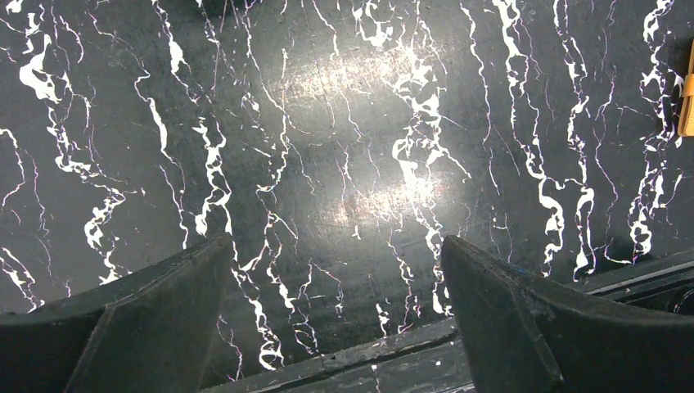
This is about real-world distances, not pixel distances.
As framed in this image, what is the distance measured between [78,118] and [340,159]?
25.1 centimetres

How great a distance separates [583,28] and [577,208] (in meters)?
0.189

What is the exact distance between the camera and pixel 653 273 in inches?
16.51

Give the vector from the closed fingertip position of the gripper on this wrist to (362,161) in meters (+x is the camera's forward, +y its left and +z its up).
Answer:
(0.212, -0.025, 0.057)

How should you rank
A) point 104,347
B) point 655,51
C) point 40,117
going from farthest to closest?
point 655,51 > point 40,117 > point 104,347

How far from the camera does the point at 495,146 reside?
0.372 metres

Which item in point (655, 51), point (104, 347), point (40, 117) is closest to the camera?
point (104, 347)

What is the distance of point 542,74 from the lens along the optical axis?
0.361 m

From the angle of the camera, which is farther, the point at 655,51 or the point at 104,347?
the point at 655,51

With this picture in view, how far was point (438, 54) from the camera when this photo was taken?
347mm

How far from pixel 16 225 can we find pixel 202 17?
10.71 inches

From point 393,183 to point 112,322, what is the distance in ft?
1.039

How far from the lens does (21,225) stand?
0.343m

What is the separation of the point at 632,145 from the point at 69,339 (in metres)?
0.499

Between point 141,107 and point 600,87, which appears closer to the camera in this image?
point 141,107

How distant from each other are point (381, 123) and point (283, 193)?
0.400ft

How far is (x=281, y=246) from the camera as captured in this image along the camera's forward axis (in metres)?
0.372

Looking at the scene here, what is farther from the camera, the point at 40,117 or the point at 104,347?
the point at 40,117

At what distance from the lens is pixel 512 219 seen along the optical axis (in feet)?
1.280

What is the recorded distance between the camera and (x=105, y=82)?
1.063 ft

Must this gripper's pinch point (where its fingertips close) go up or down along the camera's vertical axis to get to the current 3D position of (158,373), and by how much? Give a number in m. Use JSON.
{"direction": "down", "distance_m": 0.027}

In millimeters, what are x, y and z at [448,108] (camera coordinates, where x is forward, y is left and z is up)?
(359, -109, 93)

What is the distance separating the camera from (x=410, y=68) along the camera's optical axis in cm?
34.7

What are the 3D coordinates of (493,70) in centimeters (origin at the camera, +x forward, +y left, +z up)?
(35.5, -15.5, 13.0)

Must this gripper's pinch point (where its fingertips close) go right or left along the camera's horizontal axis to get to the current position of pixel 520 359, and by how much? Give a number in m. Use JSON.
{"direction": "right", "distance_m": 0.047}

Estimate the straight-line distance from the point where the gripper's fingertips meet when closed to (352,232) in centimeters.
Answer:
22.8

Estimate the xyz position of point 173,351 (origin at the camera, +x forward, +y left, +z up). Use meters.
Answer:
(0.099, 0.047, -0.043)
